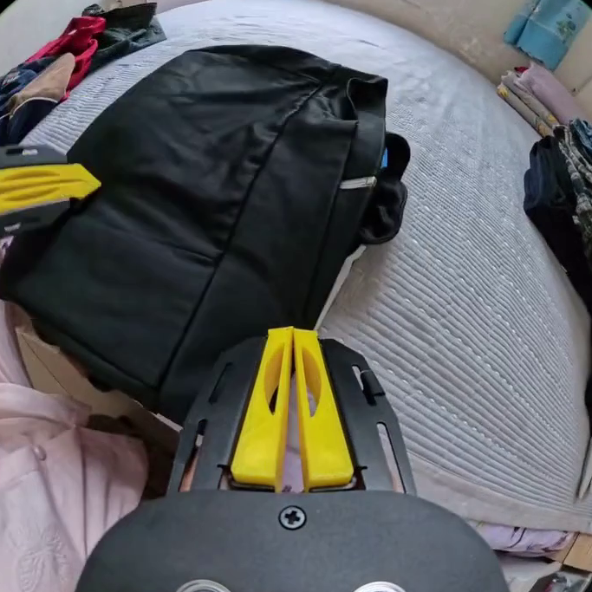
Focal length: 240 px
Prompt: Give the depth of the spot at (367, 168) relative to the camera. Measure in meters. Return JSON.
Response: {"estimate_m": 0.204}

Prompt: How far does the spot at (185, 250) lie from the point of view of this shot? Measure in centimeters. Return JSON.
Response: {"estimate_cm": 18.5}

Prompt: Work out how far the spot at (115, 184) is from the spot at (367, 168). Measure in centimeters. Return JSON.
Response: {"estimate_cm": 24.1}

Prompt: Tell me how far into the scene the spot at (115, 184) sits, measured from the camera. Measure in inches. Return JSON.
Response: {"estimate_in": 7.5}

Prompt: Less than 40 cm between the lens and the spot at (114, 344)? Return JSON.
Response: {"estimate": true}

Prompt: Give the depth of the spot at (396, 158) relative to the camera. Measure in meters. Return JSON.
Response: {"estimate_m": 0.258}

